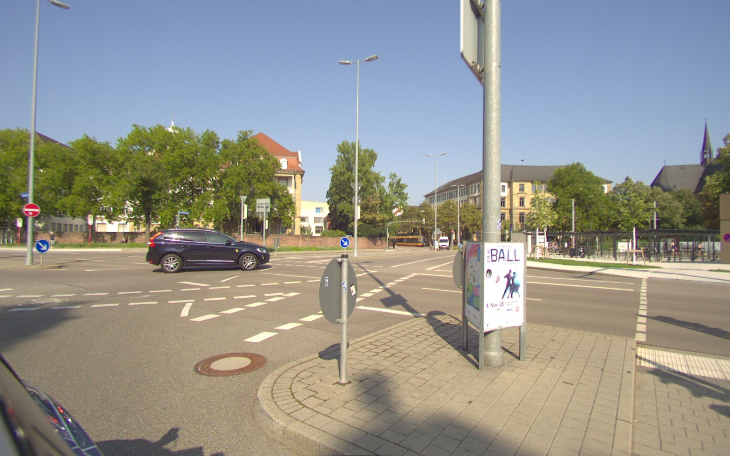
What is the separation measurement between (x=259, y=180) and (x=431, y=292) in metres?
54.3

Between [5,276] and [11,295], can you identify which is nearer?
[11,295]

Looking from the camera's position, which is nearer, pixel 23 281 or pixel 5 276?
pixel 23 281

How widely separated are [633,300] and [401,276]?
6836 mm

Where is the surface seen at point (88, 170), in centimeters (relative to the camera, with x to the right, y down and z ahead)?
(-4332, -883, 6065)

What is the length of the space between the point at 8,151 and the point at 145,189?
35.6 meters

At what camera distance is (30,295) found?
31.2ft

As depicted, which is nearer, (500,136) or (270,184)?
(500,136)

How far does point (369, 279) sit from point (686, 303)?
314 inches

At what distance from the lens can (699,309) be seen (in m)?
7.50

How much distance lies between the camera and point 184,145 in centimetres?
5858

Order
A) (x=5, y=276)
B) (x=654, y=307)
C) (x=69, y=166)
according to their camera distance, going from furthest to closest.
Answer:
1. (x=69, y=166)
2. (x=5, y=276)
3. (x=654, y=307)

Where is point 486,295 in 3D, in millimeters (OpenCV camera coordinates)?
(3157, 1642, 9387)

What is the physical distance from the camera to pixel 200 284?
38.3 ft

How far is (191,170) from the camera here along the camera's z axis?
6789cm

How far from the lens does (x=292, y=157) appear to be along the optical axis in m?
79.2

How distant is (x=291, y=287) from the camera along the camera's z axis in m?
10.7

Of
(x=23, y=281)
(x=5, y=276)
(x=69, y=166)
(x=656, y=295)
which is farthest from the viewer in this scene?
(x=69, y=166)

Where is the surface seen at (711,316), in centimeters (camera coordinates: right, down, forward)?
(634, 157, 683)

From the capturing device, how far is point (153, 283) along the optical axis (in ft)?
38.6

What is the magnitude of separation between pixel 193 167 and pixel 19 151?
2476 cm

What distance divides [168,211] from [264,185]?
15118mm

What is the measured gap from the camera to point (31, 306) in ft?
26.1
